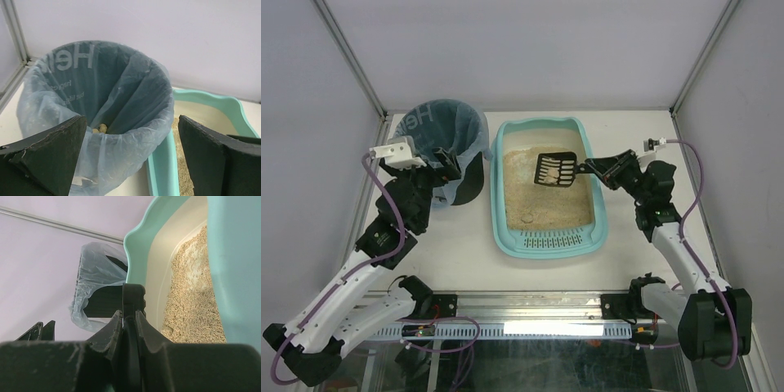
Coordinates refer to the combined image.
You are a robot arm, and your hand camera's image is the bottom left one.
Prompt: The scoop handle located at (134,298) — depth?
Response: approximately 17.6 centimeters

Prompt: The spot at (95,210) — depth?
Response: approximately 71.6 centimeters

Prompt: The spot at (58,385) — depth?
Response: approximately 2.9 centimeters

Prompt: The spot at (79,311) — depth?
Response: approximately 42.4 centimeters

